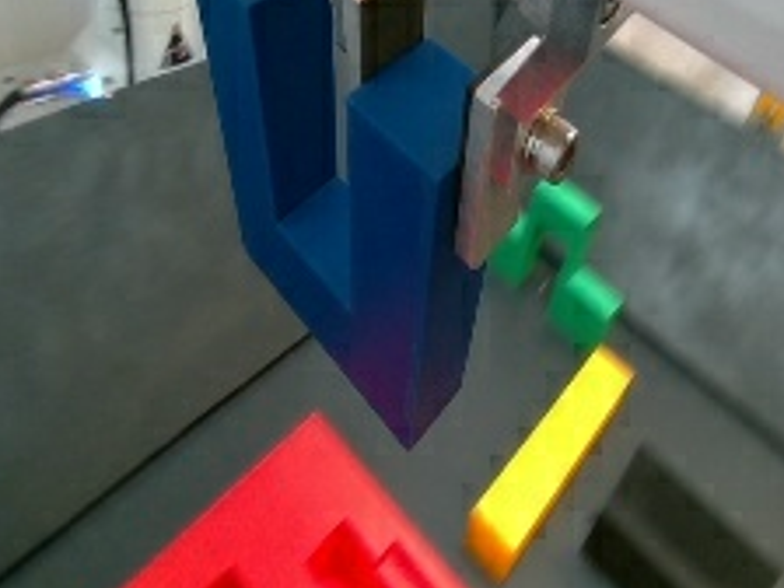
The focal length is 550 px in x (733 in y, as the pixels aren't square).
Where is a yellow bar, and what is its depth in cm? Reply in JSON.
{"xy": [523, 498], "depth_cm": 41.8}
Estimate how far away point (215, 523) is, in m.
0.353
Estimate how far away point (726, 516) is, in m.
0.436
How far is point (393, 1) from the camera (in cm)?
12.9
